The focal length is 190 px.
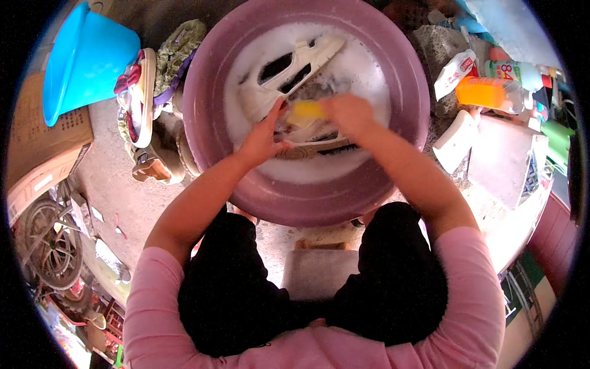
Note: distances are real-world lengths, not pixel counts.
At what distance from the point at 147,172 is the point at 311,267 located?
1.806ft

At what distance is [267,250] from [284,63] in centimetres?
58.1

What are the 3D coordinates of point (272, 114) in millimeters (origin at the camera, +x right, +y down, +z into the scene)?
(-41, -117, 333)

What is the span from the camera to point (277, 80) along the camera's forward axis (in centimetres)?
33.2

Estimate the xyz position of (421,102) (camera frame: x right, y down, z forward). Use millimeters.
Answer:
(245, -147, 282)

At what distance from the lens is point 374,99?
1.195 feet

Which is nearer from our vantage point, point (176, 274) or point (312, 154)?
point (176, 274)

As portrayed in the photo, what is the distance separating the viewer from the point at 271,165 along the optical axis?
1.415 ft

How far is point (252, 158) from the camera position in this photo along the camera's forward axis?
321 millimetres

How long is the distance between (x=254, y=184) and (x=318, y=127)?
180 millimetres

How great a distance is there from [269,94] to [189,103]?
0.510 feet

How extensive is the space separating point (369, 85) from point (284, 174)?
0.279 m

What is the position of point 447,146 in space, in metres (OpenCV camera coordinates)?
(0.282, -0.059, 0.260)

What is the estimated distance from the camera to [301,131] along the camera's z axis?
36.7cm

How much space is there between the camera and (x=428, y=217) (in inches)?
8.84

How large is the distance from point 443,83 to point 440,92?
0.065 feet

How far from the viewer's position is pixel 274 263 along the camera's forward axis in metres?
0.662

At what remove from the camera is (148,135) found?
0.313 metres

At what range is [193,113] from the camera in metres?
0.288
